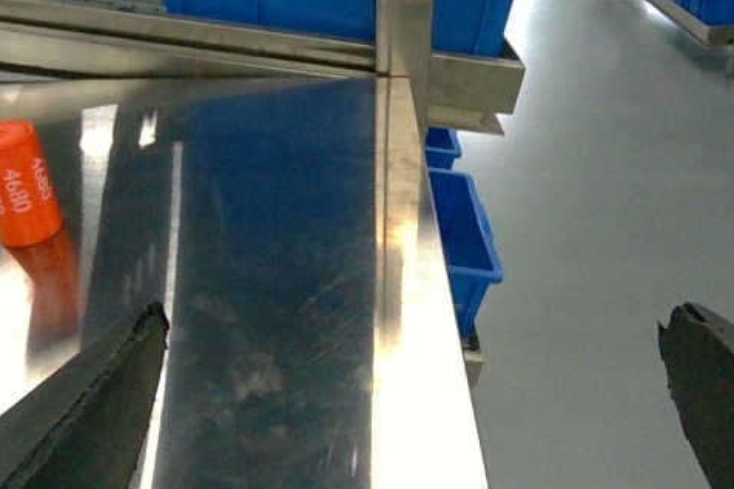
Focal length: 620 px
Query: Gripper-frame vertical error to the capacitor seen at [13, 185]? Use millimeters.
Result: 146 down
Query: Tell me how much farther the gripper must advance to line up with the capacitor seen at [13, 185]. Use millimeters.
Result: 286
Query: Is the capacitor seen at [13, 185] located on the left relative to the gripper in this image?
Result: Yes.
